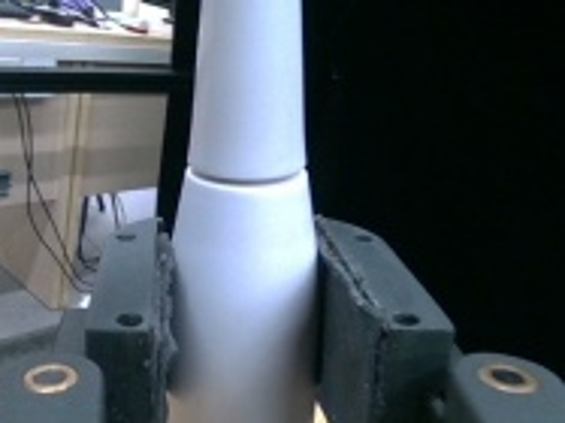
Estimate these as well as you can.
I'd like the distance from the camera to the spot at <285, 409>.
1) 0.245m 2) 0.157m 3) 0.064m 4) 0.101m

4

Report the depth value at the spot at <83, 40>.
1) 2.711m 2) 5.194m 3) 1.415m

3

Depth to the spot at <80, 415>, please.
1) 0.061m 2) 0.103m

1

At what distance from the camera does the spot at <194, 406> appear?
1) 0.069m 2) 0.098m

2

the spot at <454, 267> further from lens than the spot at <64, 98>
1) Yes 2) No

2

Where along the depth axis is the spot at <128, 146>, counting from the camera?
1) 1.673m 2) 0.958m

1

